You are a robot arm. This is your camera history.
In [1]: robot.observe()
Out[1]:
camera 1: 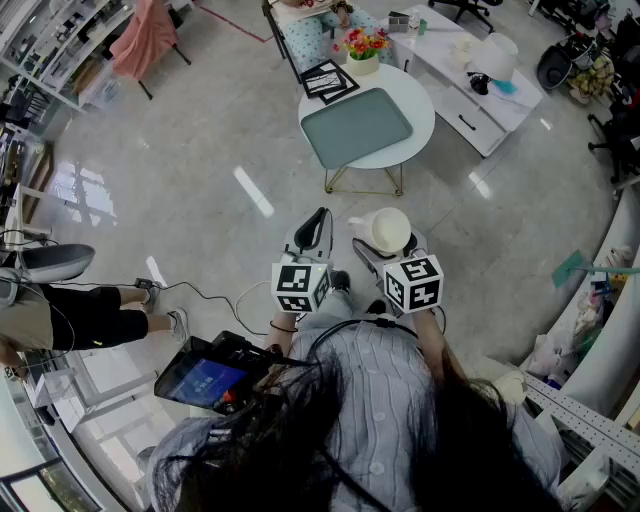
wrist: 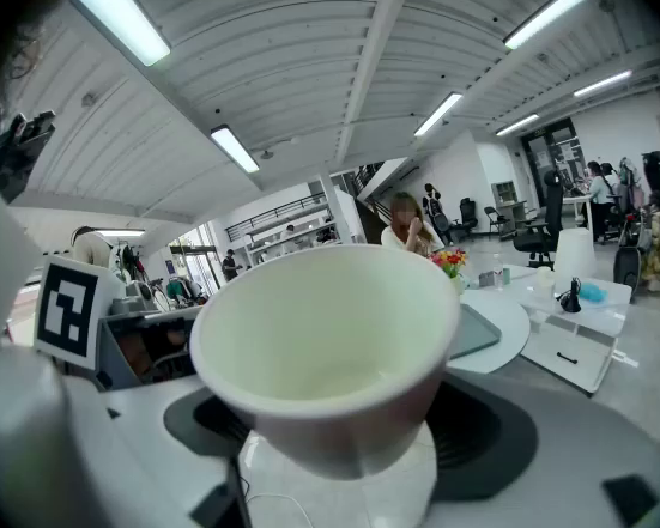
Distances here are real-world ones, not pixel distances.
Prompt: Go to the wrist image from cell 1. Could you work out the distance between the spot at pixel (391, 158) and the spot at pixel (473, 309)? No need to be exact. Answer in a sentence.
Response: The spot at pixel (391, 158) and the spot at pixel (473, 309) sit about 4.7 m from each other.

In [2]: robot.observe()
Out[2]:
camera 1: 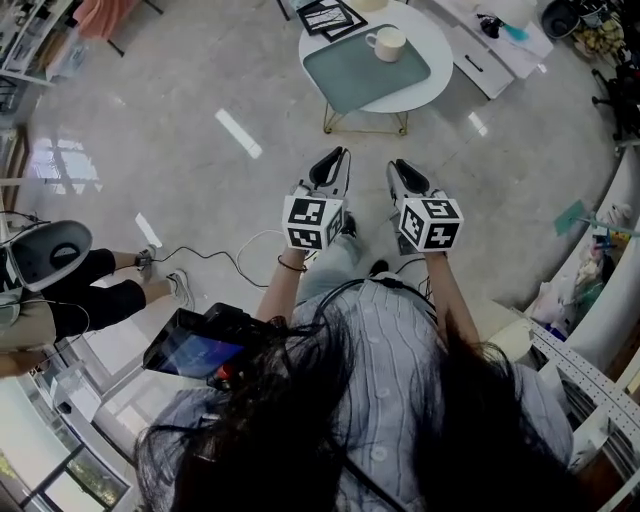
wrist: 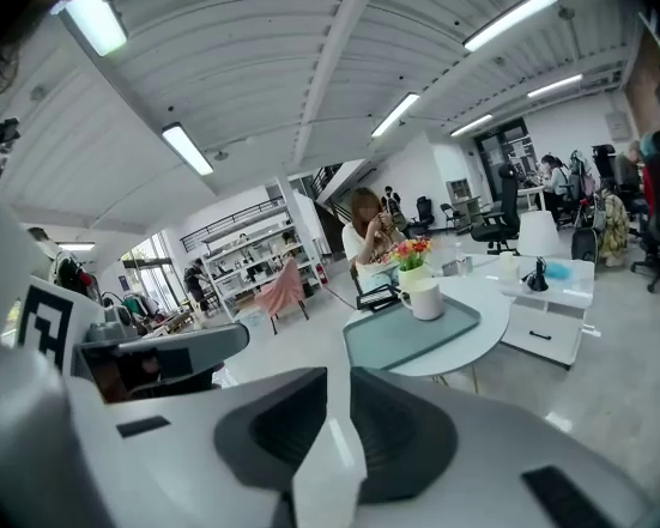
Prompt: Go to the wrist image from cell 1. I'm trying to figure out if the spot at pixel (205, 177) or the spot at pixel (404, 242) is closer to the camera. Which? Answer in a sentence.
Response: Between the spot at pixel (205, 177) and the spot at pixel (404, 242), the one closer to the camera is the spot at pixel (404, 242).

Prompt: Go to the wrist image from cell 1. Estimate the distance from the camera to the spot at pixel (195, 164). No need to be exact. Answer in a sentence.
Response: Seen from the camera, the spot at pixel (195, 164) lies at a depth of 2.2 m.

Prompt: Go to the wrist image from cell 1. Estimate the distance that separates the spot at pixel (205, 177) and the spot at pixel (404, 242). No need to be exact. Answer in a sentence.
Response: The distance separating the spot at pixel (205, 177) and the spot at pixel (404, 242) is roughly 3.3 m.

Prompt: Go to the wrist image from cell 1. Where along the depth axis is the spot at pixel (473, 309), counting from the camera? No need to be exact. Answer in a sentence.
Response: The spot at pixel (473, 309) sits 0.5 m from the camera.

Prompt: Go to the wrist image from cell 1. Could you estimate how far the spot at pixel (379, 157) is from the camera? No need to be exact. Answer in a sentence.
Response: The spot at pixel (379, 157) sits 4.1 m from the camera.

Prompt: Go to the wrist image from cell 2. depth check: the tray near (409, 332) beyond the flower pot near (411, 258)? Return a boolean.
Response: False

